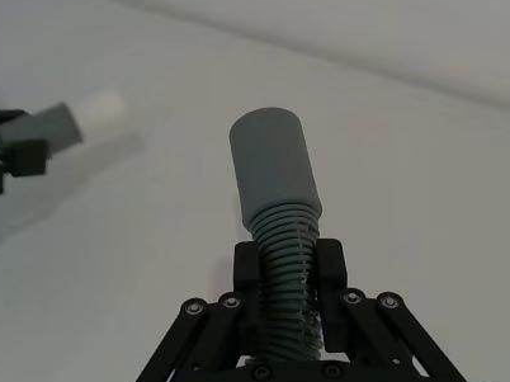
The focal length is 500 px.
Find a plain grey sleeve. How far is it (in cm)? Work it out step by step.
Location: (274, 165)
Opposite edges: (235, 172), (309, 159)
Apparent size = √((309 - 235)² + (172 - 159)²) = 75 px
Real size ≈ 2.9 cm
Distance from the camera = focal length · real size / apparent size = 500 · 2.9 / 75 = 19.3 cm
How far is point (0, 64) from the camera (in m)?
0.428
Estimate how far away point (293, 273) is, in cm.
17.1
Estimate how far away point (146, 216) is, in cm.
30.8
